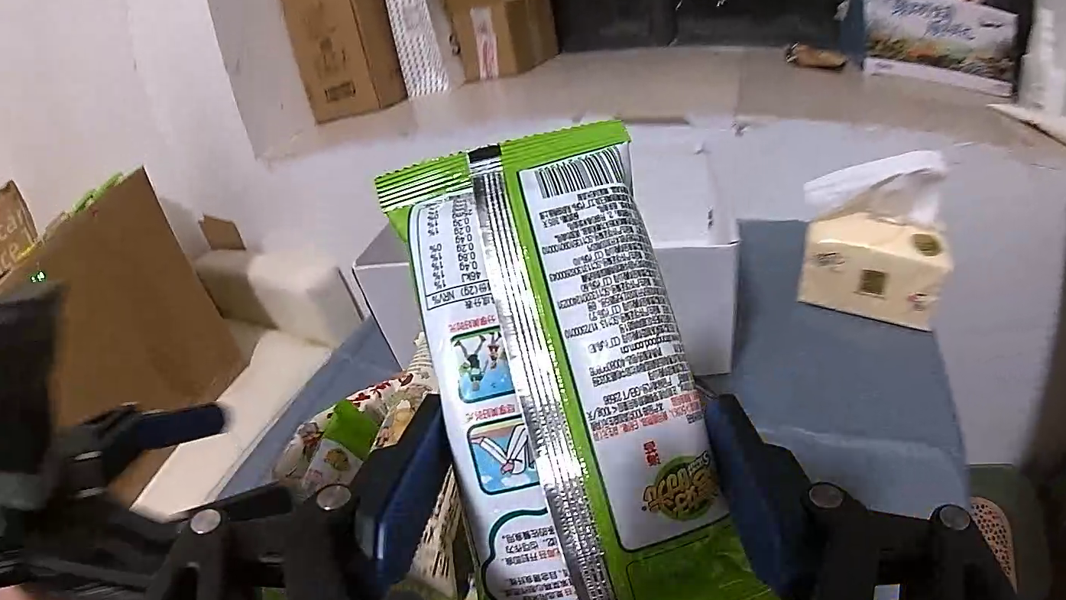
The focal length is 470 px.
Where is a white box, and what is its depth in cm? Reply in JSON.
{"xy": [692, 231], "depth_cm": 49.6}
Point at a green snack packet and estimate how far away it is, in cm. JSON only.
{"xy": [607, 548], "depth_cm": 9.5}
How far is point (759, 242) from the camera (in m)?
0.486
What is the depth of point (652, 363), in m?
0.109
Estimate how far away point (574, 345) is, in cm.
11.1
